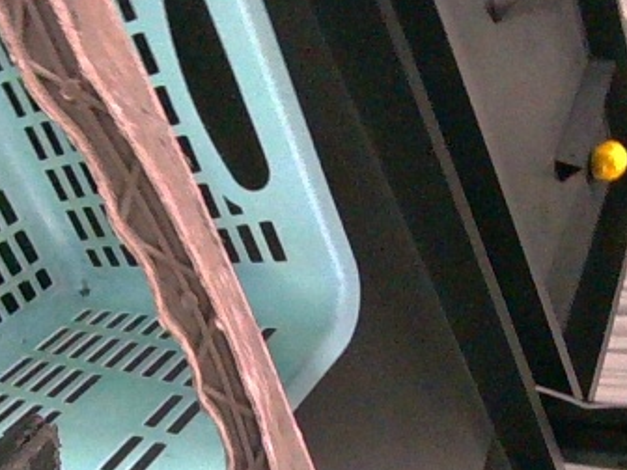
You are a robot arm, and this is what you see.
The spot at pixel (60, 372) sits 0.407 meters from the camera.
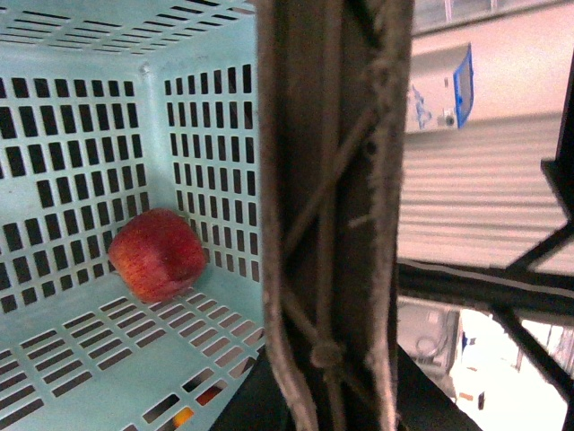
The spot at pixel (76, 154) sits 0.129 meters from the camera.
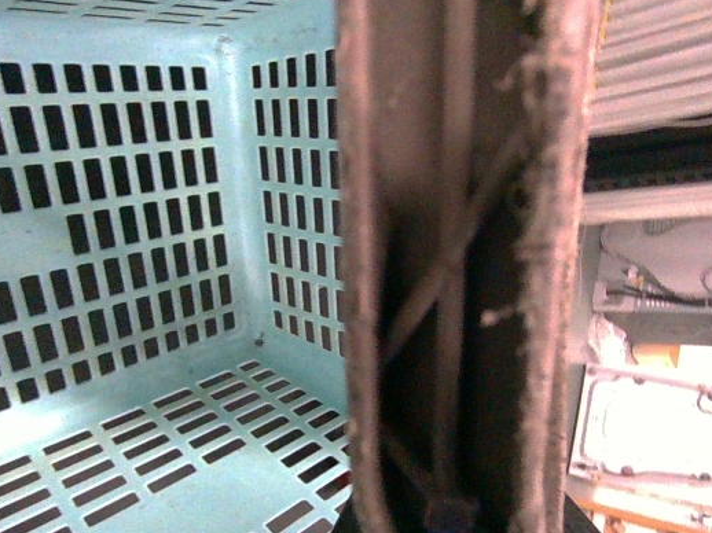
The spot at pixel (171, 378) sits 0.345 meters from the camera.
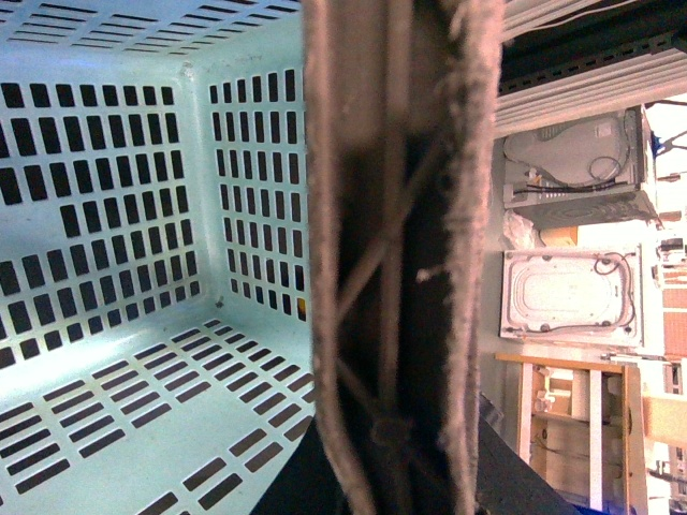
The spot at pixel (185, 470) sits 0.231 meters from the camera.
